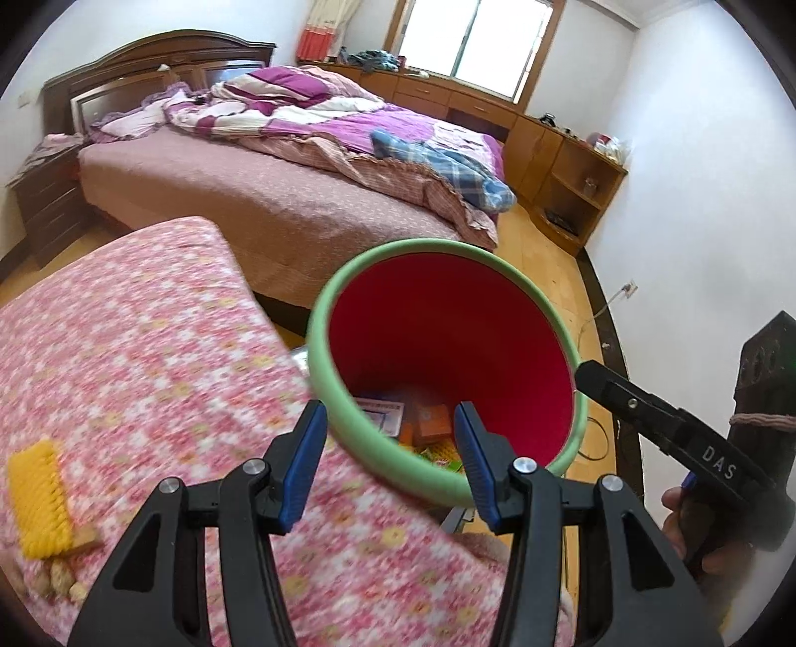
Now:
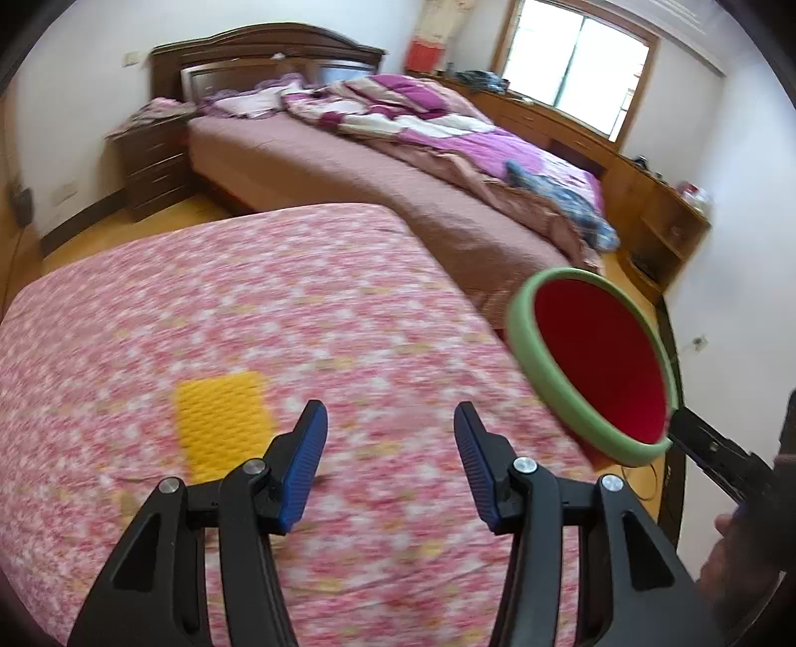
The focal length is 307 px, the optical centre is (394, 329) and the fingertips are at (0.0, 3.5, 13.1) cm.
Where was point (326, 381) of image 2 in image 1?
[98, 442]
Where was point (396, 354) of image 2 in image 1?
[158, 401]
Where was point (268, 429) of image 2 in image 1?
[60, 496]
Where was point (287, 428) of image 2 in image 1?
[75, 494]
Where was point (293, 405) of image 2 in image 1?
[76, 470]
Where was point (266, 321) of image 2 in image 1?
[63, 383]
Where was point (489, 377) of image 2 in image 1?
[253, 418]
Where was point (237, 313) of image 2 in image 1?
[44, 378]
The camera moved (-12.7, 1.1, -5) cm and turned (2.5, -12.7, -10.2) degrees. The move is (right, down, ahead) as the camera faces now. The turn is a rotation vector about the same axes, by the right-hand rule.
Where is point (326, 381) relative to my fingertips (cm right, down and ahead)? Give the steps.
Same point in image 1: (98, 442)
Lens distortion: too large to triangulate
Estimated depth ≈ 20.3 cm
Right of the camera ≈ -4.6 cm
Down from the camera ≈ 3.6 cm
From the fingertips = (right, down, depth) - fingertips = (-4.6, 3.6, 20.3) - (0.0, 3.5, 13.1) = (-4.6, 0.1, 7.2) cm
Would closing now pinch that exact spot? no
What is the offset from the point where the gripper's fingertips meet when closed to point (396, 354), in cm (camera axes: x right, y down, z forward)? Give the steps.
Same point in image 1: (158, 401)
Lens distortion: too large to triangulate
Estimated depth ≈ 23.0 cm
Right of the camera = (x - centre x) × depth / focal length = (396 - 394) × 23.0 / 307 = 0.1 cm
Down from the camera = (y - centre y) × depth / focal length = (354 - 329) × 23.0 / 307 = 1.9 cm
From the fingertips = (right, down, depth) - fingertips = (0.1, 1.9, 23.0) - (0.0, 3.5, 13.1) = (0.1, -1.6, 9.9) cm
Would closing now pinch that exact spot? no
